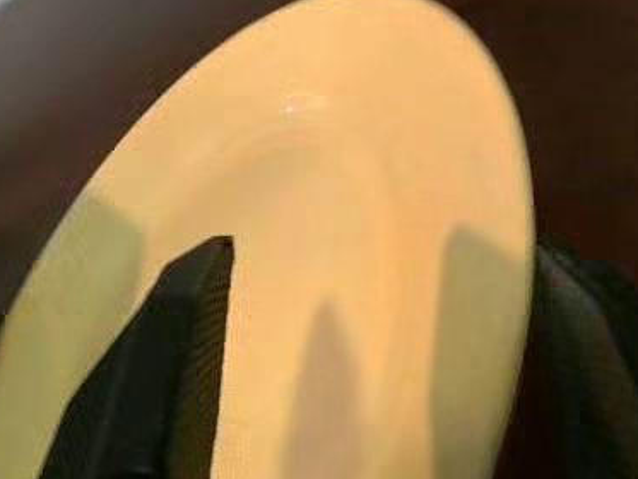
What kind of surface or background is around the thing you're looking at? A dark brown surface
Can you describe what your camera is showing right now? I see a pale, smooth, oval dish close up against a dark background, with dark gripper fingers reaching in and casting shadows on it.
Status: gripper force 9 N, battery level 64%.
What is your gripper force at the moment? My gripper force is 9 N.
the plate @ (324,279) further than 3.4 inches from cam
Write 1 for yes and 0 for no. 1
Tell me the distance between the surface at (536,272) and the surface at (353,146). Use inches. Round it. Estimated: 3 inches.
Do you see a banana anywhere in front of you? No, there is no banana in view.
